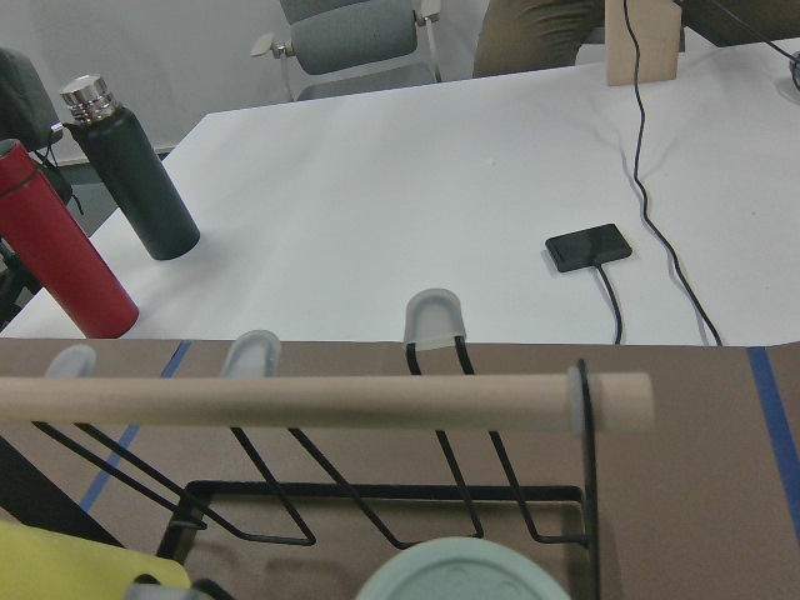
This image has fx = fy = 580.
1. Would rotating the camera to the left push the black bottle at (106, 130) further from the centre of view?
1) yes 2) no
2) no
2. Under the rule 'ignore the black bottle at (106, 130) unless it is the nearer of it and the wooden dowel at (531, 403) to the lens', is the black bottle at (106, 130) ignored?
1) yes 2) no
1) yes
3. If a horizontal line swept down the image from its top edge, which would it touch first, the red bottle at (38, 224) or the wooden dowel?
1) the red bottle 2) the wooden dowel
1) the red bottle
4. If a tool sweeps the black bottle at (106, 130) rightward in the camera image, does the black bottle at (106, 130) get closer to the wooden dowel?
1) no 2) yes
2) yes
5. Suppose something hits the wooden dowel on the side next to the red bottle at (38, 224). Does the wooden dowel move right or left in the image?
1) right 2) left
1) right
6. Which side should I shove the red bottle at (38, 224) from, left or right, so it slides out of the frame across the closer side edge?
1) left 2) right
2) right
